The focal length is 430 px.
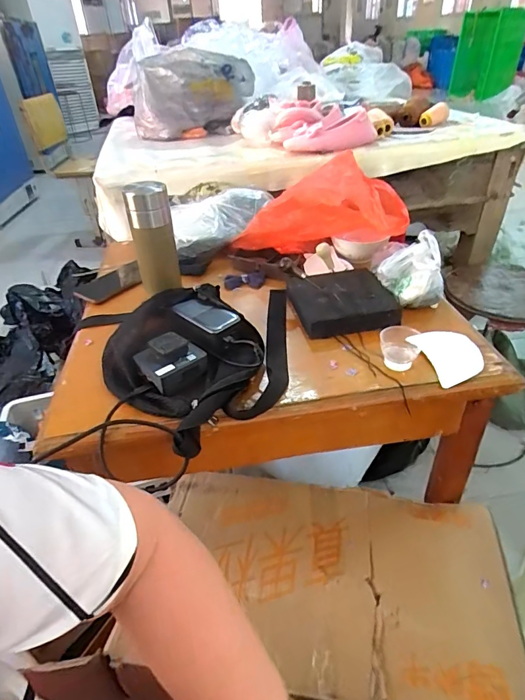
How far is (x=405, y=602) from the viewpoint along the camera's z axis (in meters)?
0.601

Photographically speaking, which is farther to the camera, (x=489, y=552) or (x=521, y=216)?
(x=521, y=216)

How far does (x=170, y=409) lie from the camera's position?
525 mm

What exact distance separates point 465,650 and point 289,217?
712 mm

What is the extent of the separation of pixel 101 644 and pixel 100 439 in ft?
1.008

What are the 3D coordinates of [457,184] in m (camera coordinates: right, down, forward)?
(0.510, -0.432, 1.119)

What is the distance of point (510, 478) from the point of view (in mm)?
1104

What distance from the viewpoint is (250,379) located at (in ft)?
1.830

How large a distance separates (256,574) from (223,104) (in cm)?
114.7

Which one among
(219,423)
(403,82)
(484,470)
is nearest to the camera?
(219,423)

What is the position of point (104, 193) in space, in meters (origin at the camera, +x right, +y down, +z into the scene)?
(-0.344, -0.341, 0.932)

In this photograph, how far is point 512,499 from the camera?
3.470ft

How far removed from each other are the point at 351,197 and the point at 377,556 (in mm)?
576

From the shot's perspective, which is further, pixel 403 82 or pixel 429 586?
pixel 403 82

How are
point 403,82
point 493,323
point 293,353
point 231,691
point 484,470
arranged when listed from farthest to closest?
1. point 403,82
2. point 484,470
3. point 493,323
4. point 293,353
5. point 231,691

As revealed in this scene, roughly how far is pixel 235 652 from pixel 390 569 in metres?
0.413

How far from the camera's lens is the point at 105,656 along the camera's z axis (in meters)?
0.584

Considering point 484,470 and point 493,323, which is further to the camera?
point 484,470

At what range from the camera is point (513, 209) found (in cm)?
244.9

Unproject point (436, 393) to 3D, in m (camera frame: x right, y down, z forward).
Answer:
(0.227, 0.057, 0.558)

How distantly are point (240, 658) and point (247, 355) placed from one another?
0.373 metres

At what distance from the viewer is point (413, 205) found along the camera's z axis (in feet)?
3.780

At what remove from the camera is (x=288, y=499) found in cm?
74.0
